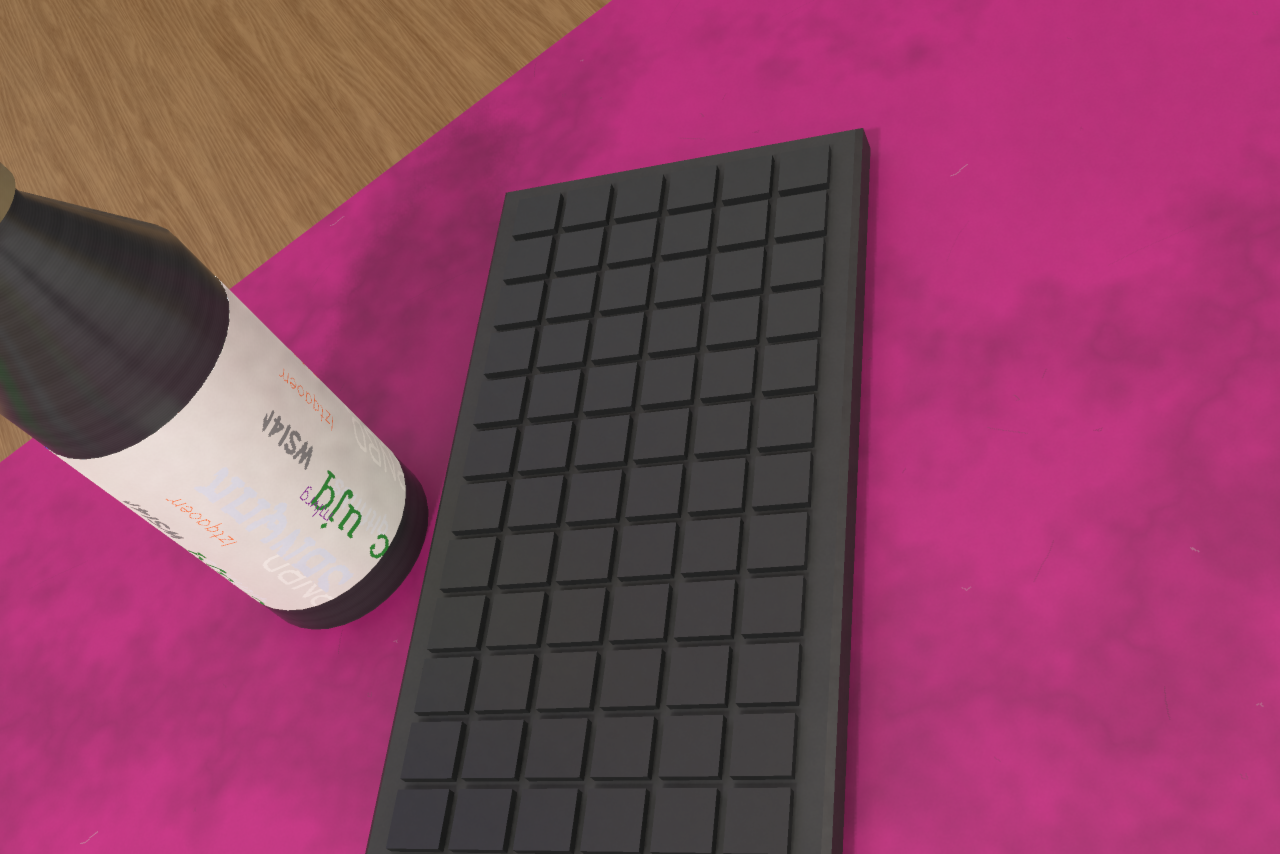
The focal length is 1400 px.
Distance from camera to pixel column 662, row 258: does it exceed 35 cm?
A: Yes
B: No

A

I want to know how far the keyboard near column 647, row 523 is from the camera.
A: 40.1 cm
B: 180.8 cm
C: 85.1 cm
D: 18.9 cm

A

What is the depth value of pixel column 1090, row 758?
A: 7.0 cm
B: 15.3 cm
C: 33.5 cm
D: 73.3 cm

C

